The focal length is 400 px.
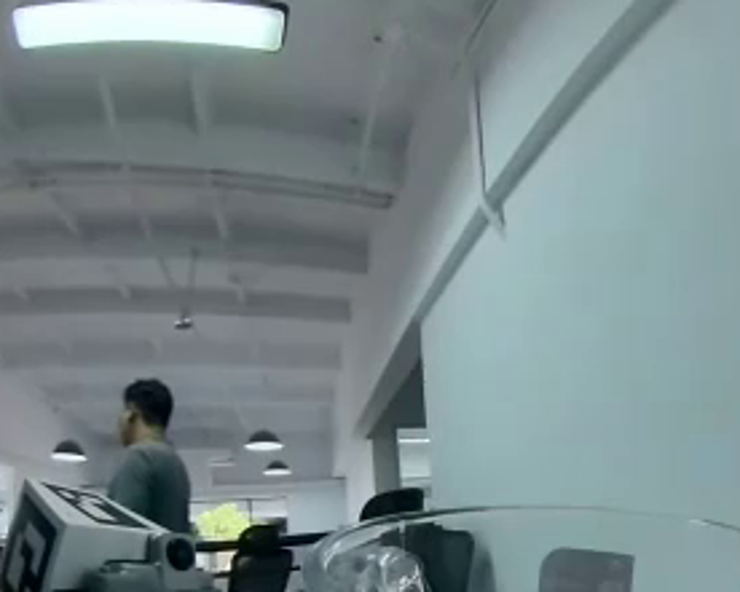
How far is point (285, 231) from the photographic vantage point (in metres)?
4.121

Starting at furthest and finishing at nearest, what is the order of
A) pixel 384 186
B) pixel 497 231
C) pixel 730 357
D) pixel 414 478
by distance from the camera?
pixel 414 478, pixel 384 186, pixel 497 231, pixel 730 357

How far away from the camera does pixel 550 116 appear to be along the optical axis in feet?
3.596

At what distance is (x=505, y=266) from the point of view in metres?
1.331

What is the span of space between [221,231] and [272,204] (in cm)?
56.1

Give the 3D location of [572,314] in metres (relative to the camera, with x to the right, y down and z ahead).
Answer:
(0.482, 0.030, 0.914)

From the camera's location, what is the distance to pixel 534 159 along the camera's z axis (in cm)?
123.0

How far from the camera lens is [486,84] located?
1629 millimetres

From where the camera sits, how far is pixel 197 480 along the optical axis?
685.3 cm

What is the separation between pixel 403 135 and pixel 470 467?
2.351 m

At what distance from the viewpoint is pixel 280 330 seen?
5.859 metres

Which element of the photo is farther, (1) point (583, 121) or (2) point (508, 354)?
(2) point (508, 354)

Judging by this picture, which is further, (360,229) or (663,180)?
(360,229)

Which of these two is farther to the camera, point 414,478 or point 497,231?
point 414,478

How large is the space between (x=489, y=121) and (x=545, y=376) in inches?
40.60

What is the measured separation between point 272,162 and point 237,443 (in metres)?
5.310

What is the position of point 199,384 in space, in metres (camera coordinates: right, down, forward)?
(-2.683, 1.235, 6.622)

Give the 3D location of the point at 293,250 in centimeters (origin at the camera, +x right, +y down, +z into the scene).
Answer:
(-71.9, -42.8, 418.7)

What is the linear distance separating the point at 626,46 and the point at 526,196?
53.3cm

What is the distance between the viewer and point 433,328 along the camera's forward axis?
81.56 inches

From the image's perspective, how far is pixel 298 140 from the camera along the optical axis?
2.997 meters

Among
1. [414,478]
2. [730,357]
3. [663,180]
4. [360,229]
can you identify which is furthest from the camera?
[414,478]

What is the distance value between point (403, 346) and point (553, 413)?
169.5 cm
